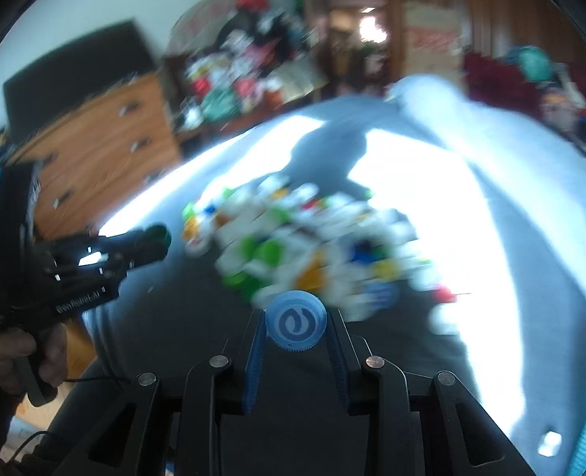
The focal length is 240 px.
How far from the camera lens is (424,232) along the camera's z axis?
1.079 ft

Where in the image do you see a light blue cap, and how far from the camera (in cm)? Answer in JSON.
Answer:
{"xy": [295, 324], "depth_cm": 11.0}

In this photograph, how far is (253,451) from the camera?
13.8 centimetres

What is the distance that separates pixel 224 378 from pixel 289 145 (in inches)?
23.12

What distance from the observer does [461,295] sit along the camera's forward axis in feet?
0.770

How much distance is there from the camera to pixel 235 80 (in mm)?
1267

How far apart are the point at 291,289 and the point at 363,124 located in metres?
0.673

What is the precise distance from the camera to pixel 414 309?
0.232m

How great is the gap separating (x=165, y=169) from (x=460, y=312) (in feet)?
4.055

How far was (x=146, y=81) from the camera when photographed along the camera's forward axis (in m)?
0.748

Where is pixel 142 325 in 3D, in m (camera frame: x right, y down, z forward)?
(-0.179, 0.101, 0.233)

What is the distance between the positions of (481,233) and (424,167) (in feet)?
0.743

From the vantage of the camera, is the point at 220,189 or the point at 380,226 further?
the point at 220,189

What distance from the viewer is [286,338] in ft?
0.355

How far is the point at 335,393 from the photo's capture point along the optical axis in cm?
17.4

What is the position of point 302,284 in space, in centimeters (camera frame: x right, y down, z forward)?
(1.0, 4.8, 24.7)

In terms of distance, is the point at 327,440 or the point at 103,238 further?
the point at 103,238

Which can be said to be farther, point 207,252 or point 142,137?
point 142,137
